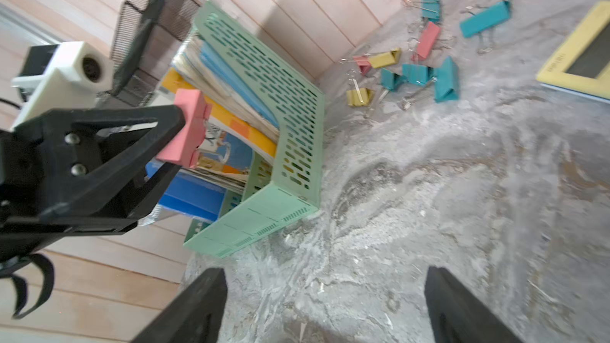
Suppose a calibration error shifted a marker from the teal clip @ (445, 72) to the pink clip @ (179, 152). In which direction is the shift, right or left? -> left
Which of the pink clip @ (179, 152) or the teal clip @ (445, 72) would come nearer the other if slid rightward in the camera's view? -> the pink clip
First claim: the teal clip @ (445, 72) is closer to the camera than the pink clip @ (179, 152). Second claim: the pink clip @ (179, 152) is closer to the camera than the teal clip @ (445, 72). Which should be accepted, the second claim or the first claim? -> the second claim
